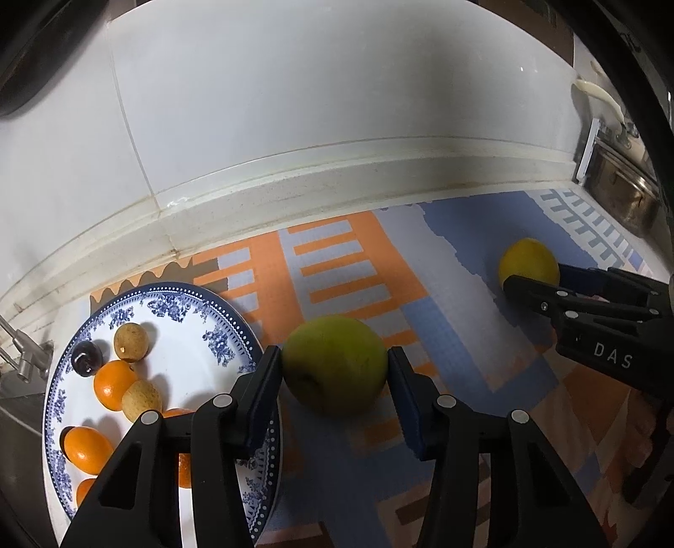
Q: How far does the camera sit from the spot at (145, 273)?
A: The distance between the lens and the spot at (145, 273) is 7.6 in.
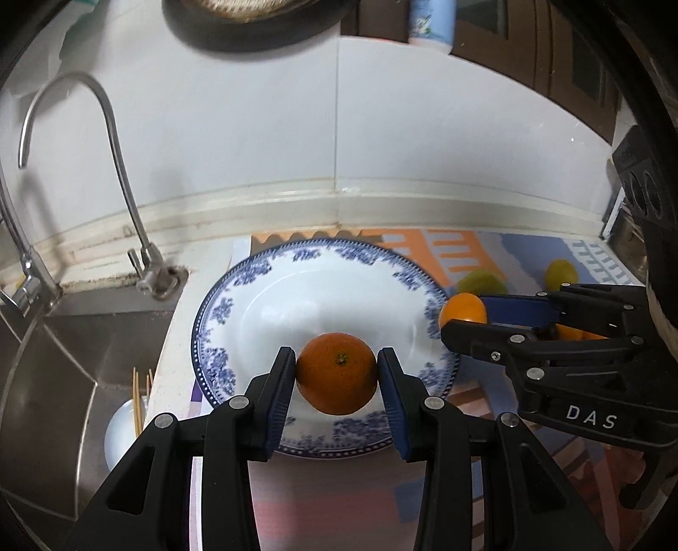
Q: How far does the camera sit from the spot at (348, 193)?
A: The distance between the lens and the spot at (348, 193) is 12.4 in.
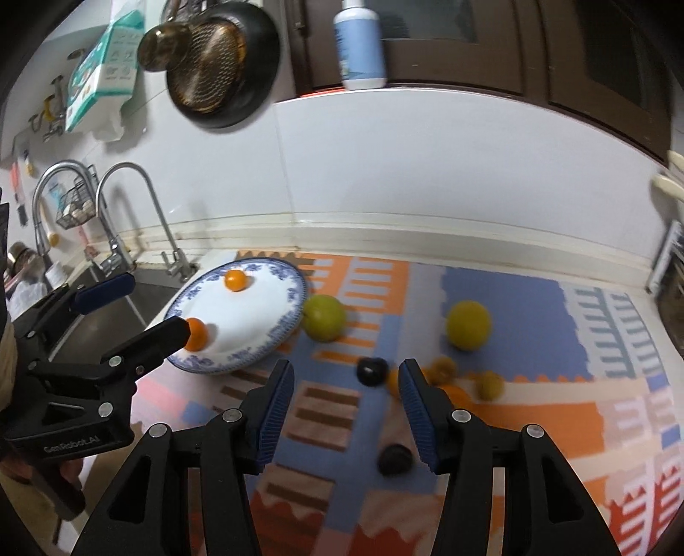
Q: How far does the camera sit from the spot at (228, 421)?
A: The distance between the lens and the spot at (228, 421) is 2.8 in.
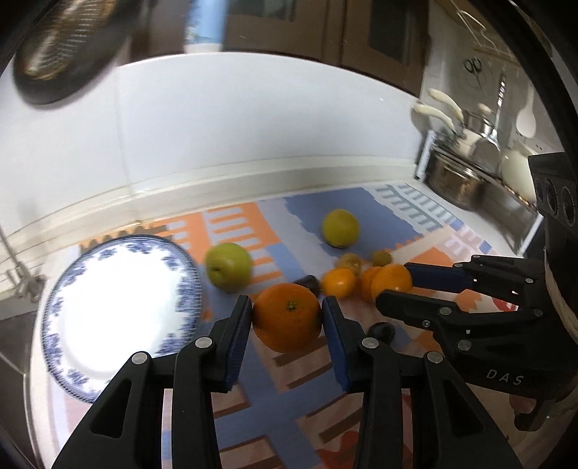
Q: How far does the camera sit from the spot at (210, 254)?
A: The distance between the lens and the spot at (210, 254) is 7.9 in.
